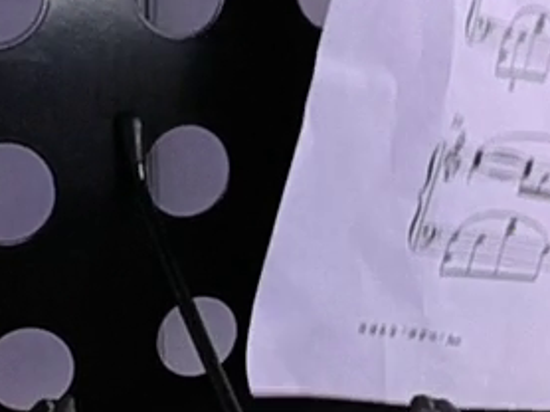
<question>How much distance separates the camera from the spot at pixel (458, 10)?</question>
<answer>5.1 in.</answer>
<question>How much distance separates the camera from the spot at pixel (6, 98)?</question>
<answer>5.3 in.</answer>
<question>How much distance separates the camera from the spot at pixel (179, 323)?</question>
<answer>6.5 in.</answer>
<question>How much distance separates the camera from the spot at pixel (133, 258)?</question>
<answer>6.2 in.</answer>
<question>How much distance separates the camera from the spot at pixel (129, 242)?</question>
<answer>6.1 in.</answer>
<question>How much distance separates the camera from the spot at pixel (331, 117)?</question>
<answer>5.3 in.</answer>
